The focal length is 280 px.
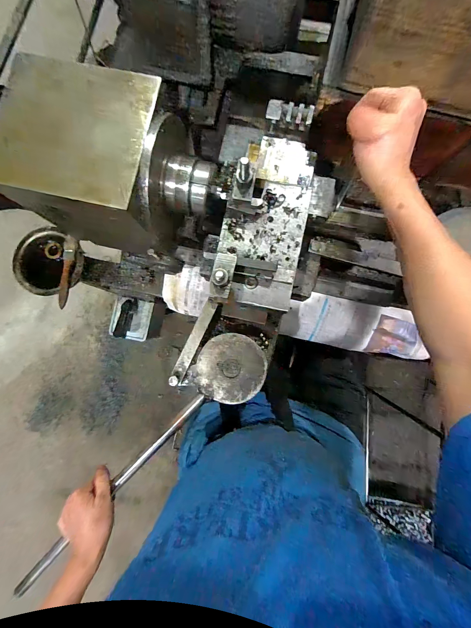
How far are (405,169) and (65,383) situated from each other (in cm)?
150.5

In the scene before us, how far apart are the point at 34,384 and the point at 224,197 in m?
1.400

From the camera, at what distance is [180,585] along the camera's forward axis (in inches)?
10.85

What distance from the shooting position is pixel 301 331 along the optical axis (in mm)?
573

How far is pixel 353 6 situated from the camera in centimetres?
44.5

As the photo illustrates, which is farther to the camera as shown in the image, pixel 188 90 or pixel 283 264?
pixel 188 90

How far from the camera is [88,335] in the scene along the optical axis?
1344mm

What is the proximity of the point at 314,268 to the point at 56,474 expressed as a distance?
1.390 metres

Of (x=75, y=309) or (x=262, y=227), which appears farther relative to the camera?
(x=75, y=309)

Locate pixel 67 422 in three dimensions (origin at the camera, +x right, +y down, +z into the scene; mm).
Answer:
(-768, 494, 1294)

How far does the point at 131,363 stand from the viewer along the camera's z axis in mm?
1340

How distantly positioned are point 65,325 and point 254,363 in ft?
4.192

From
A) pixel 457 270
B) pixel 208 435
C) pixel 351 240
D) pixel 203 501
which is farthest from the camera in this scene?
pixel 208 435

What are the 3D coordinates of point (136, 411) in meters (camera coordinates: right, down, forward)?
(-0.452, 0.444, 1.288)

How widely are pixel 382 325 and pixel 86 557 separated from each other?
585mm

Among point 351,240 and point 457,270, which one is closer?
point 457,270

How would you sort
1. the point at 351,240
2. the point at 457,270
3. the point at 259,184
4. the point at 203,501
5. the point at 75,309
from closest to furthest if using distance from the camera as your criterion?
the point at 457,270 → the point at 203,501 → the point at 259,184 → the point at 351,240 → the point at 75,309

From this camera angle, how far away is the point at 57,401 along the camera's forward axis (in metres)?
1.320

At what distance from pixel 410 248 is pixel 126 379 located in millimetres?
1310

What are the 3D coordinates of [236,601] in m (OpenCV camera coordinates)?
(0.001, 0.281, 0.277)

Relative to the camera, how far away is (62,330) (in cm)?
136.3

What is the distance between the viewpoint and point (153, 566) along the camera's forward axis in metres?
0.279

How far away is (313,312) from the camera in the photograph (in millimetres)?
551
